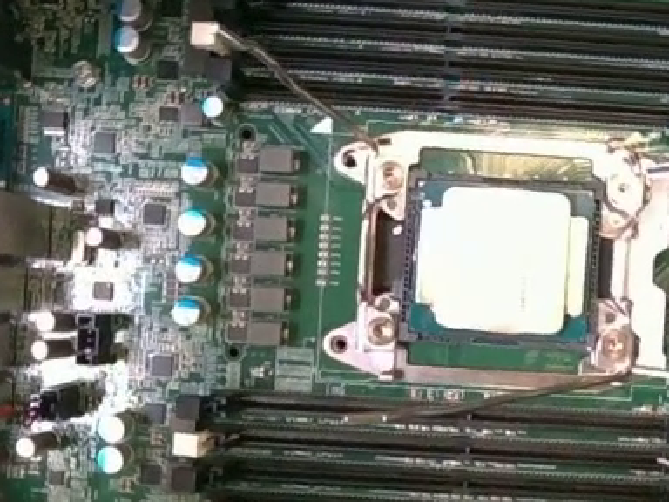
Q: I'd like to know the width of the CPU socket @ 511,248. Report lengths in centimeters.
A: I'd say 8.7cm.
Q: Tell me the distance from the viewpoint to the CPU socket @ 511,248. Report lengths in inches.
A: It's about 8.0in away.
